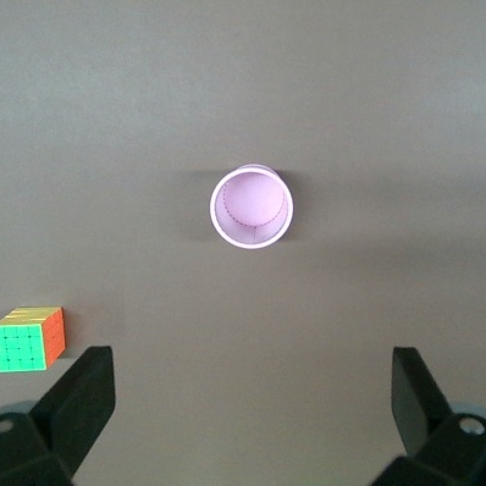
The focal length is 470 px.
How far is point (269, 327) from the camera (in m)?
0.641
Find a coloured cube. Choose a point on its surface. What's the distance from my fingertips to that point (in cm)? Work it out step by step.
Where the fingertips would meet: at (253, 377), depth ≈ 16.4 cm
Coloured cube: at (28, 338), depth ≈ 57.2 cm
Forward = object depth - fingertip depth = 57.2 - 16.4 = 40.8 cm
Right of the fingertips ≈ -30.0 cm
Down from the fingertips ≈ 10.9 cm
Straight-line distance = √(forward² + right² + down²) = √(40.8² + (-30.0)² + 10.9²) = 51.8 cm
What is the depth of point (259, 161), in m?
0.610
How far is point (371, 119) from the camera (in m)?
0.606
